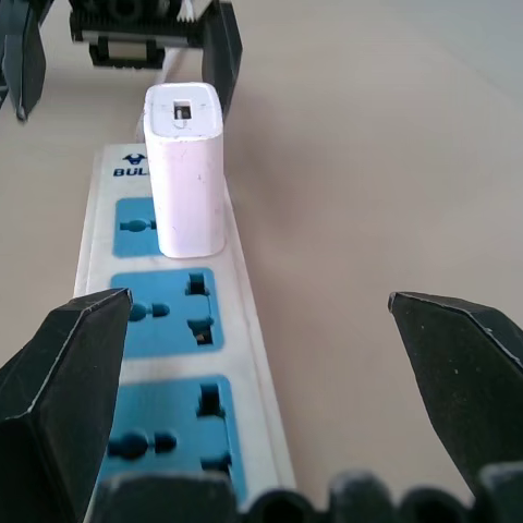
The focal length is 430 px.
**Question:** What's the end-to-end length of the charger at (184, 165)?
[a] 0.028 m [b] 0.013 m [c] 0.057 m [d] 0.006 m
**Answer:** c

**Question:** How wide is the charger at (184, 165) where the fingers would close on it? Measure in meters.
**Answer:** 0.022 m

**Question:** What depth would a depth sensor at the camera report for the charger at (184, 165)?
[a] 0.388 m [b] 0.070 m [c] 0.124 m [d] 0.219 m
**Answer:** c

